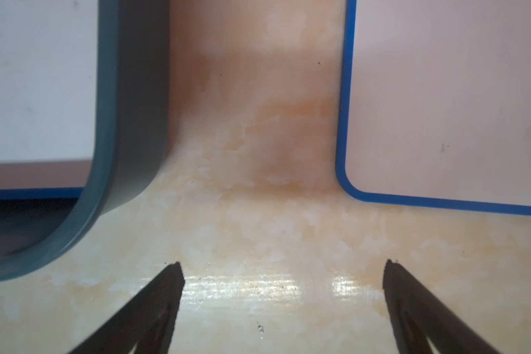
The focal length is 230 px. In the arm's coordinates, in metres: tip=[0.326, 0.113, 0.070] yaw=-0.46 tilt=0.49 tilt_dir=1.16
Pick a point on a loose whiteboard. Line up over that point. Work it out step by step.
Loose whiteboard: at (482, 74)
Where the gripper would land: (282, 234)
Error right in the image ≈ 0.130 m
Error up in the image ≈ 0.100 m
Image right, in the arm's axes = (cos(yaw), sin(yaw)) = (cos(-0.46), sin(-0.46)) = (0.896, -0.444)
Image up, in the arm's axes = (-sin(yaw), cos(yaw)) = (0.444, 0.896)
Move = error right × image right + error up × image up = 0.130 × (0.896, -0.444) + 0.100 × (0.444, 0.896) = (0.161, 0.032) m
Goal = tip + move = (0.326, 0.113) + (0.161, 0.032) = (0.487, 0.145) m
Length of the move = √(0.161² + 0.032²) = 0.164 m
Already lined up (within 0.02 m)? 0.164 ≥ 0.02, so no
